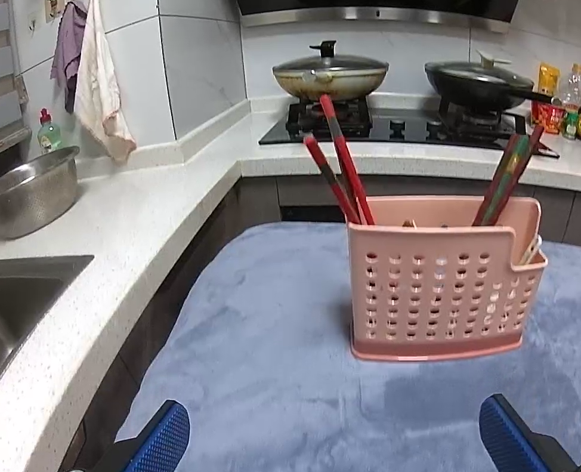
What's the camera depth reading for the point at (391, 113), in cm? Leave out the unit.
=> 109.8
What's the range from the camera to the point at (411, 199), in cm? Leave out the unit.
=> 31.9
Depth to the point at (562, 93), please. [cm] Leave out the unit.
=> 100.2
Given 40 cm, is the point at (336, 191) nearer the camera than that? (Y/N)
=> Y.
